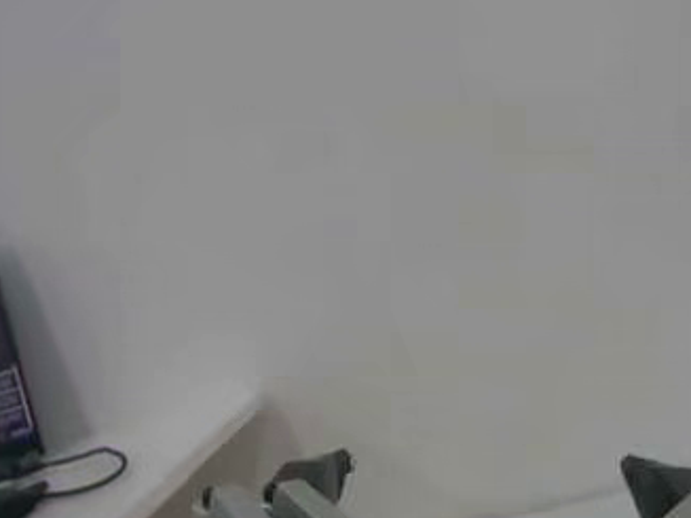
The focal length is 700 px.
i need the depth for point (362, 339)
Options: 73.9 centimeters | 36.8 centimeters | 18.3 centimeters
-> 73.9 centimeters
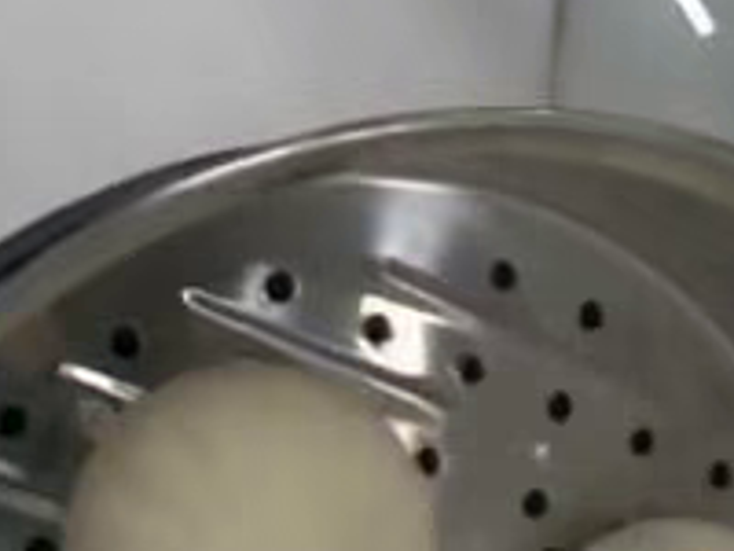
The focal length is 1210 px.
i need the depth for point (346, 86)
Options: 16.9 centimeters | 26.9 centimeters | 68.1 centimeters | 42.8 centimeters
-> 42.8 centimeters
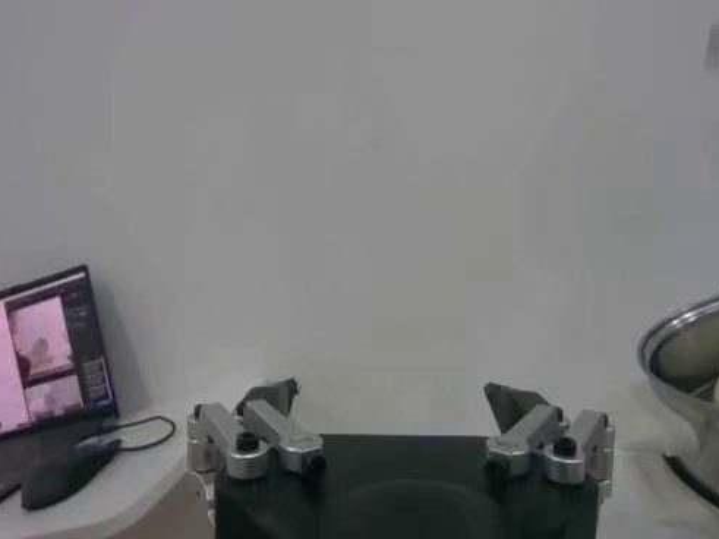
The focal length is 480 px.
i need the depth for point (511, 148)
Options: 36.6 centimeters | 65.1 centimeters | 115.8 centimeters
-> 65.1 centimeters
